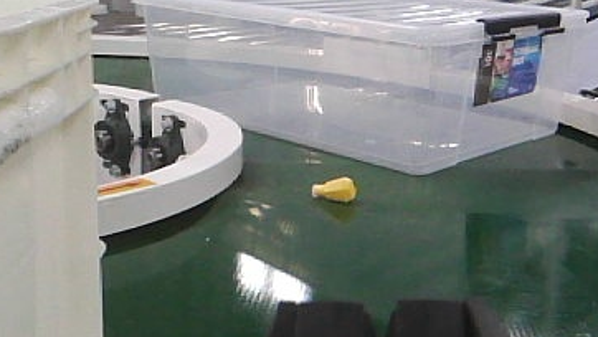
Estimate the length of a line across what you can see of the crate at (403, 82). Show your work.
Real size ~ 60.0 cm
Edge pixels: (151, 60), (551, 96)
Size in the image = sqrt((551 - 151)**2 + (96 - 60)**2) = 402 px
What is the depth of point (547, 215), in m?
0.821
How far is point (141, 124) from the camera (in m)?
1.127
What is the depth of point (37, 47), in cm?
35.0
